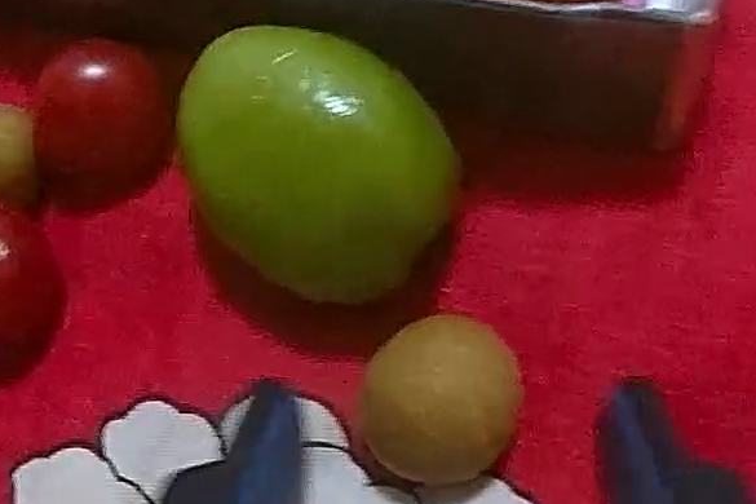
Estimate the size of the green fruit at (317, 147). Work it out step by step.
Actual size: about 4.0 cm
Edges: (236, 255), (382, 62)
Apparent size = sqrt((382 - 236)^2 + (255 - 62)^2) = 242 px
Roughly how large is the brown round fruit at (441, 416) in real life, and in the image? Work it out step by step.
Actual size: about 2.6 cm
Edges: (441, 315), (441, 485)
Apparent size = 485 - 315 = 170 px
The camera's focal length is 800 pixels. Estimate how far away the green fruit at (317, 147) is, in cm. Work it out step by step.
Distance = focal length * actual size / apparent size = 800 * 4.0 / 242 = 13.2 cm
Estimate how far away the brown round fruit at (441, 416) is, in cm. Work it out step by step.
Distance = focal length * actual size / apparent size = 800 * 2.6 / 170 = 12.2 cm
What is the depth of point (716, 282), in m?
0.131
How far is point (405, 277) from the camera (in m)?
0.140
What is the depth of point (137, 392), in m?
0.132
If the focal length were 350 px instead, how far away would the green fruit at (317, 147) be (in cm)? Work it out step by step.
Distance = focal length * actual size / apparent size = 350 * 4.0 / 242 = 5.8 cm
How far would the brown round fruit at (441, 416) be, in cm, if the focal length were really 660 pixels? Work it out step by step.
Distance = focal length * actual size / apparent size = 660 * 2.6 / 170 = 10.1 cm
